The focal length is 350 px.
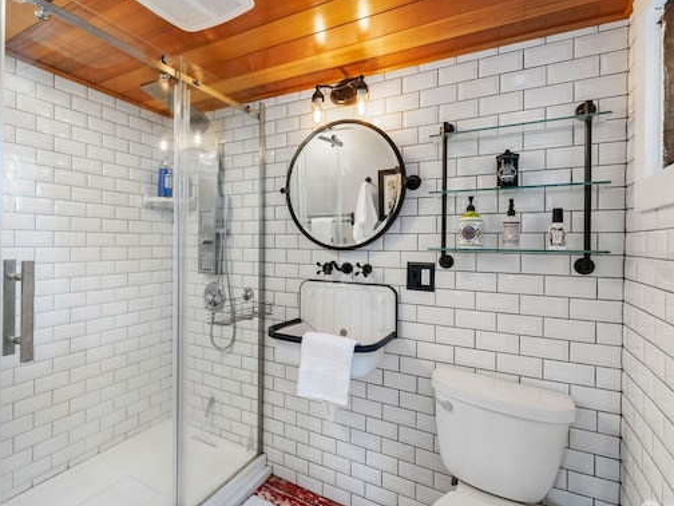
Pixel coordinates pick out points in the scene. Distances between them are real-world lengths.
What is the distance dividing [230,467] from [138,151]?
1902 millimetres

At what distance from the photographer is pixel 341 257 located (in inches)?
74.1

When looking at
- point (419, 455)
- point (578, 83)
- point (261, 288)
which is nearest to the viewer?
point (578, 83)

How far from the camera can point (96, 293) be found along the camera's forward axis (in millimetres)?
1877

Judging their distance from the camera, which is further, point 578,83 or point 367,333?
point 367,333

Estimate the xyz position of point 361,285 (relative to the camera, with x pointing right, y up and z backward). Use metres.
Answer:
(0.12, -0.17, -1.83)

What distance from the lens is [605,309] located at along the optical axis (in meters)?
1.42

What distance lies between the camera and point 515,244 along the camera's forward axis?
4.82 feet

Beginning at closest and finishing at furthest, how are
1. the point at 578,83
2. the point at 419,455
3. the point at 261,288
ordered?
the point at 578,83 → the point at 419,455 → the point at 261,288

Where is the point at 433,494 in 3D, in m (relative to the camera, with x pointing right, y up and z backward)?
(0.44, -1.11, -1.66)

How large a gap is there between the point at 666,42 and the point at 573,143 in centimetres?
38

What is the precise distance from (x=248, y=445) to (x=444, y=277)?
1.53 meters

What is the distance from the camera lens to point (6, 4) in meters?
1.09

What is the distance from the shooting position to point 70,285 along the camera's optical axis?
1745 mm

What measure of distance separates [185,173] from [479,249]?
148cm

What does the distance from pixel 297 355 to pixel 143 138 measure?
153 centimetres

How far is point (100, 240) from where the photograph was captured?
1.86m

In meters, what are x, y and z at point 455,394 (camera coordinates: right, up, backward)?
(0.46, -0.56, -1.43)

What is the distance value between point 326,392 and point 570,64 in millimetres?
1663

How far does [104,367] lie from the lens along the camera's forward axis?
6.29ft

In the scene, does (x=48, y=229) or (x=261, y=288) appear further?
(x=261, y=288)

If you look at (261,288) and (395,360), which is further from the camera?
(261,288)

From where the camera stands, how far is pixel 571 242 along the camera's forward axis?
144cm
